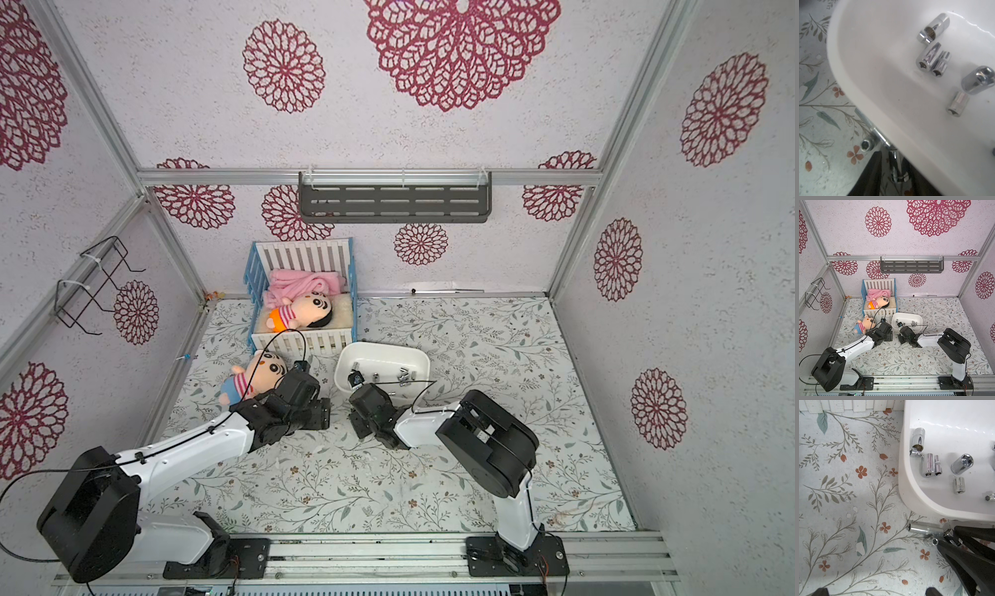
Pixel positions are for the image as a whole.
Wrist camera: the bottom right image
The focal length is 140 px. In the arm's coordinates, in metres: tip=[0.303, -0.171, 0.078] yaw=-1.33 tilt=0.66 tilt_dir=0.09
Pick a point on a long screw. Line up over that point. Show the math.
Long screw: at (925, 529)
Where the gripper would land: (873, 573)
Error right in the image ≈ 0.067 m
Error up in the image ≈ 0.050 m
Image right, in the arm's axes = (cos(yaw), sin(yaw)) = (cos(-1.33), sin(-1.33)) = (0.238, -0.971)
Image up, in the arm's axes = (-sin(yaw), cos(yaw)) = (0.971, 0.238)
Move = error right × image right + error up × image up = 0.067 × (0.238, -0.971) + 0.050 × (0.971, 0.238) = (0.064, -0.053) m
New position = tip + move = (0.303, -0.171) + (0.064, -0.053) = (0.367, -0.224) m
Distance to move = √(0.064² + (-0.053)²) = 0.083 m
Lined up before the move (within 0.02 m)? 0.083 ≥ 0.02, so no
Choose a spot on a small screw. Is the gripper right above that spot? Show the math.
Small screw: at (932, 542)
Where the gripper would land: (873, 573)
Error right in the image ≈ 0.078 m
Error up in the image ≈ 0.035 m
Image right, in the arm's axes = (cos(yaw), sin(yaw)) = (cos(-1.33), sin(-1.33)) = (0.238, -0.971)
Image up, in the arm's axes = (-sin(yaw), cos(yaw)) = (0.971, 0.238)
Move = error right × image right + error up × image up = 0.078 × (0.238, -0.971) + 0.035 × (0.971, 0.238) = (0.053, -0.067) m
New position = tip + move = (0.303, -0.171) + (0.053, -0.067) = (0.356, -0.238) m
Distance to move = √(0.053² + (-0.067)²) = 0.085 m
Lined up (within 0.02 m)? 0.085 ≥ 0.02, so no
